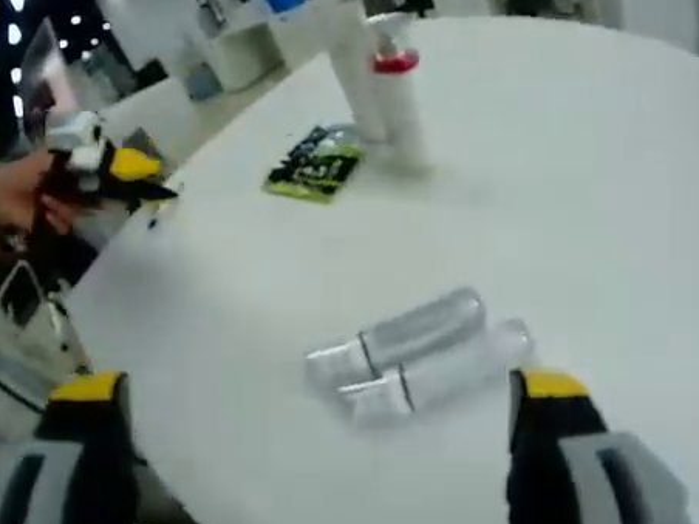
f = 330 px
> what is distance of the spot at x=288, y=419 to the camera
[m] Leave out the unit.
0.210
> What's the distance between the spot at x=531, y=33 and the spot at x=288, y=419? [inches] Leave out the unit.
34.3
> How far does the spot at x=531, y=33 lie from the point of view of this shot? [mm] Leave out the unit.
537
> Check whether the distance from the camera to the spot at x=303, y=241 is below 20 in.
yes
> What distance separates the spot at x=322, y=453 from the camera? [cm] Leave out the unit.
18.9
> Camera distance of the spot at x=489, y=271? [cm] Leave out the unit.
23.8
